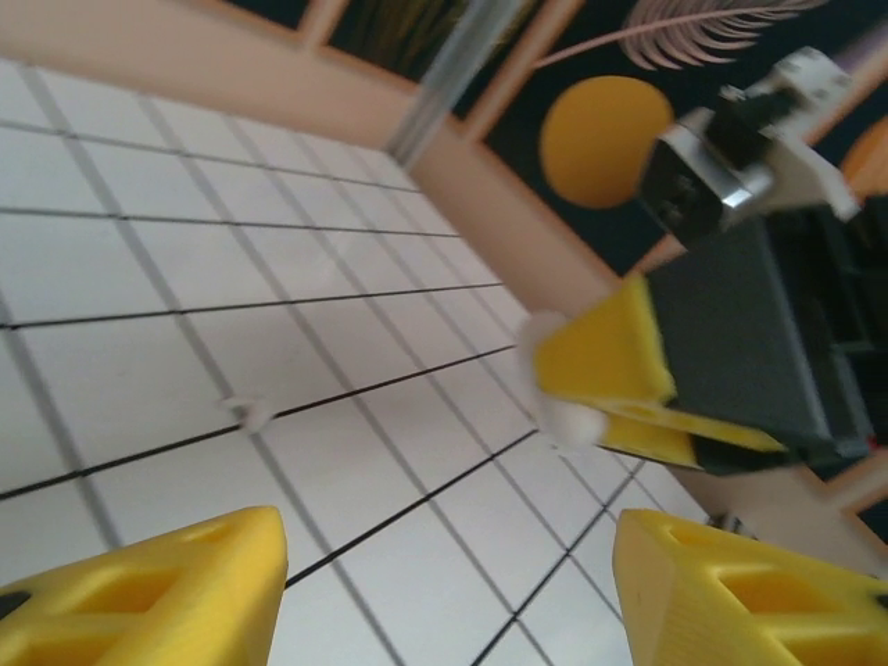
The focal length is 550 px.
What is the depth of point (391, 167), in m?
0.856
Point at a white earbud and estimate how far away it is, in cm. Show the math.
Location: (250, 411)
Edges: (238, 397), (264, 426)
Size in pixels = sqrt((264 - 238)^2 + (426 - 397)^2) = 39 px
Physical size: about 2.6 cm
Depth = focal length * physical size / size in pixels = 550 * 2.6 / 39 = 36.7 cm
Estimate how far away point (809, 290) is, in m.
0.144
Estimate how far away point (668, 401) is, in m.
0.135
